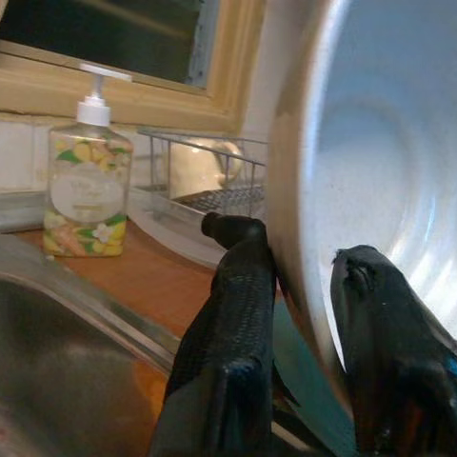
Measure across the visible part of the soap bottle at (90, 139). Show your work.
Physical span ≈ 18.0 cm
Opposite edges: (84, 256), (94, 66)
Span in the image = √((94 − 84)² + (256 − 66)²) = 190 px
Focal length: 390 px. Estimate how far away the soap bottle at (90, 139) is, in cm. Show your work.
Distance = focal length × physical span ÷ span in the image = 390 × 18.0 ÷ 190 = 36.9 cm
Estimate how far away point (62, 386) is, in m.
0.307
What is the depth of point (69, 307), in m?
0.299
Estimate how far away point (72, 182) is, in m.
0.353
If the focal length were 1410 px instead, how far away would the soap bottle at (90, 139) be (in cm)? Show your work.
Distance = focal length × physical span ÷ span in the image = 1410 × 18.0 ÷ 190 = 133.6 cm
